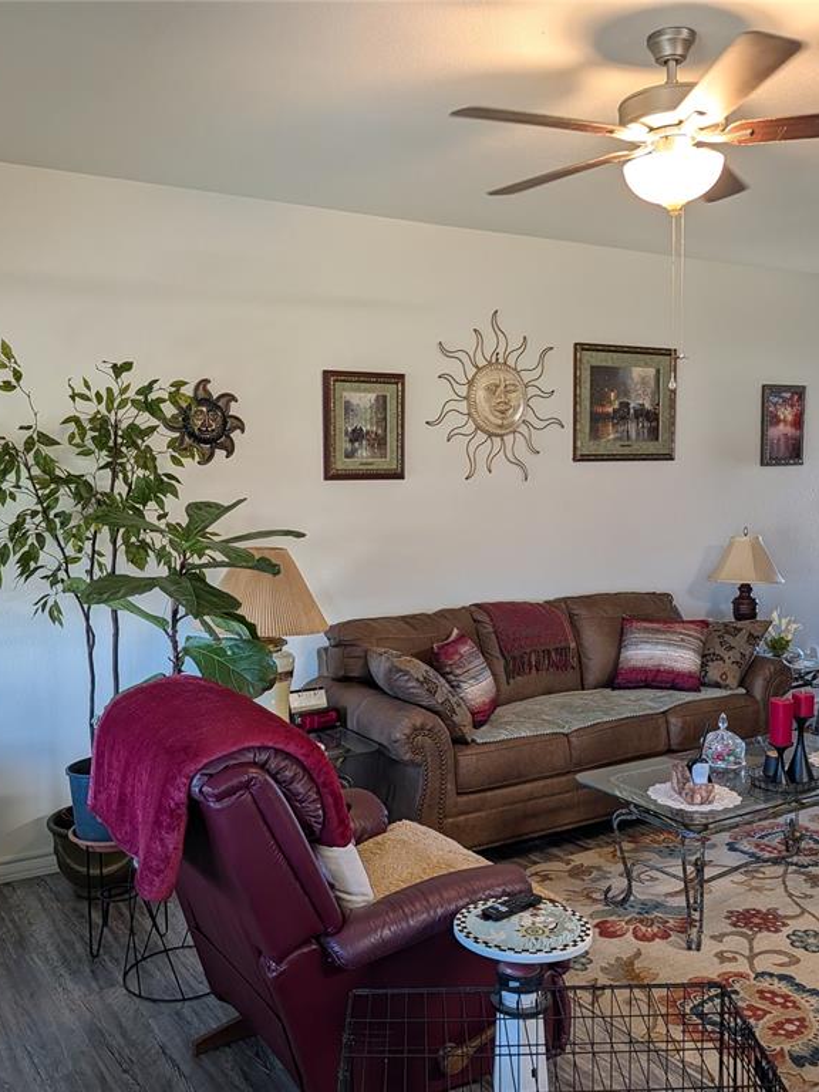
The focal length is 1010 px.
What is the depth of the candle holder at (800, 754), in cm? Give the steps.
Edges: (801, 687), (801, 786)
Real span: about 35.3 cm
Span in pixels = 786 - 687 = 99 px
Distance = focal length * real span / span in pixels = 1010 * 35.3 / 99 = 360.1 cm
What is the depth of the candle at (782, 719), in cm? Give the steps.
Edges: (781, 696), (781, 750)
Real span: about 19.1 cm
Span in pixels = 750 - 696 = 54 px
Distance = focal length * real span / span in pixels = 1010 * 19.1 / 54 = 357.2 cm
